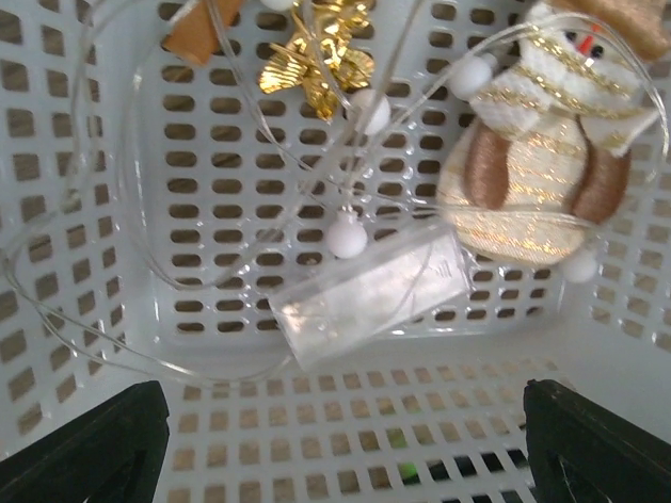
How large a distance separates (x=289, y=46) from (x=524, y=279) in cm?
14.3

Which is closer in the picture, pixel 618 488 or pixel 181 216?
pixel 618 488

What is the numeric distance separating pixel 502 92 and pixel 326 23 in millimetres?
67

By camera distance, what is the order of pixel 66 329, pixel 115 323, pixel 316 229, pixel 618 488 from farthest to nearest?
1. pixel 316 229
2. pixel 115 323
3. pixel 66 329
4. pixel 618 488

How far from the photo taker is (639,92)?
16.0cm

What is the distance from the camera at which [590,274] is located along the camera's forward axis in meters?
0.186

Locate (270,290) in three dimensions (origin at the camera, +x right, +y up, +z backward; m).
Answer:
(-0.027, -0.016, -0.172)

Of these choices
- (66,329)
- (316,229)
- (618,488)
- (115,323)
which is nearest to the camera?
(618,488)

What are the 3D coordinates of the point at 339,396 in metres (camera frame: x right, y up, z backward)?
(0.002, -0.060, -0.171)

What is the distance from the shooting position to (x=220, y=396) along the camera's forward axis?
6.38 inches

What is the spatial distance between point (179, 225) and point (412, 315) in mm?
99

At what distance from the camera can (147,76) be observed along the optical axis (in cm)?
14.2

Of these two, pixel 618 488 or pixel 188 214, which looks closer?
pixel 618 488

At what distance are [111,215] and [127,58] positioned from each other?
0.054 m

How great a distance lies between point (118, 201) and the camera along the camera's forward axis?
153mm

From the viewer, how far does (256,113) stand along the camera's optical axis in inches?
5.80

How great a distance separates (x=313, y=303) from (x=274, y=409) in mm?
43

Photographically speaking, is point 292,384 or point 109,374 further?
point 292,384

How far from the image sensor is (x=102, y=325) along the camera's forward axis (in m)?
0.142

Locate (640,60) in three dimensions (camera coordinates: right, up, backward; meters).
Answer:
(0.115, 0.072, -0.155)

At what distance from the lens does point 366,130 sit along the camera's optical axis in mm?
152

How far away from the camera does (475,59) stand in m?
0.154
